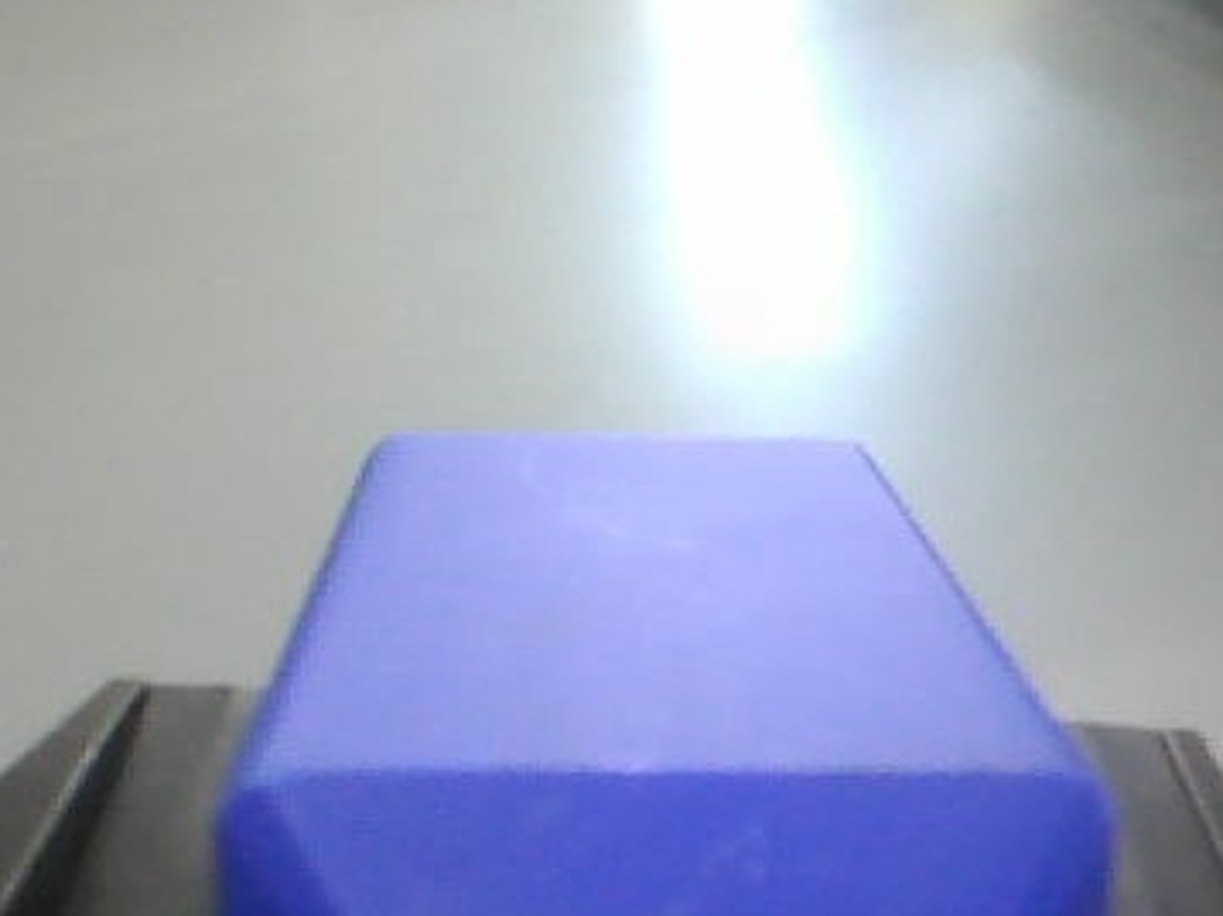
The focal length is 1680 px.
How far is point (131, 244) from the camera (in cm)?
227.7
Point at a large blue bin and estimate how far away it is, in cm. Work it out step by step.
Location: (664, 849)
Edge pixels: (223, 898), (1105, 898)
Span in the image = 1105 - 223 = 882 px
Real span ~ 4.4 cm
Distance = focal length * real span / span in the image = 1680 * 4.4 / 882 = 8.4 cm
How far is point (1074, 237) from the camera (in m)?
2.11
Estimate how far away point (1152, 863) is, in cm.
10.2
